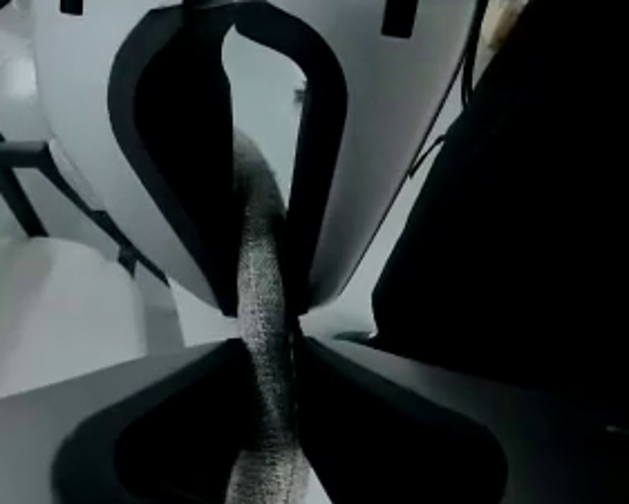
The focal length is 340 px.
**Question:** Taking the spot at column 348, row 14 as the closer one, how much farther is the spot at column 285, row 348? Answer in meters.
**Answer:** 0.032 m

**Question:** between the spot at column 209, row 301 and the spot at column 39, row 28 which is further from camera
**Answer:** the spot at column 209, row 301

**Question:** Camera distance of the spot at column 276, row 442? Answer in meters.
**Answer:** 0.081 m

